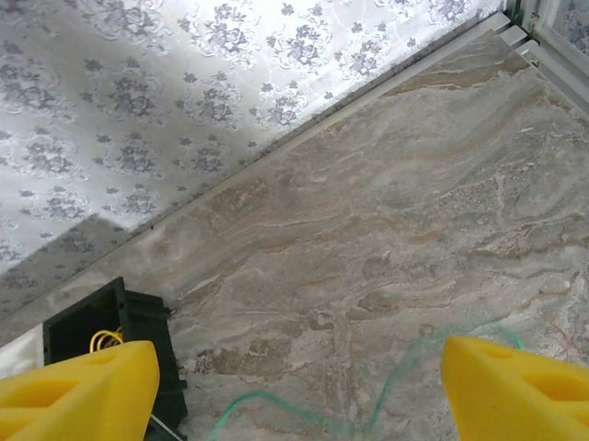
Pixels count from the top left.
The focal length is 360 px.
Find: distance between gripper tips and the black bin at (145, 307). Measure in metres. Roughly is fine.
I'd put it at 0.37 m.
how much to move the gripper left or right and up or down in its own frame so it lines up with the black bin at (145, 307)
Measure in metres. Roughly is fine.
The gripper should go 0.17 m left and 0.20 m down.
